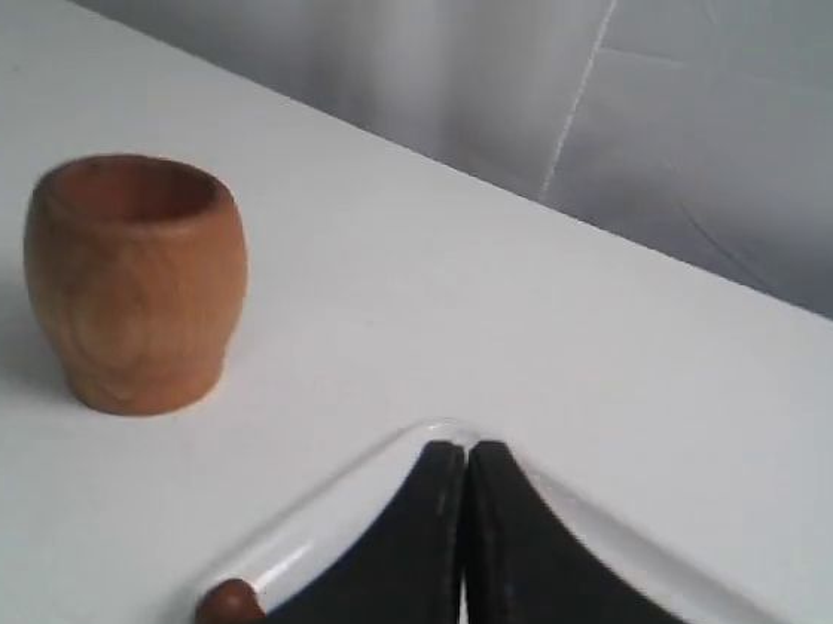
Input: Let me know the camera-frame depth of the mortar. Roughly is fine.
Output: around 34 cm
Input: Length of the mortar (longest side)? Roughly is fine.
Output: around 14 cm
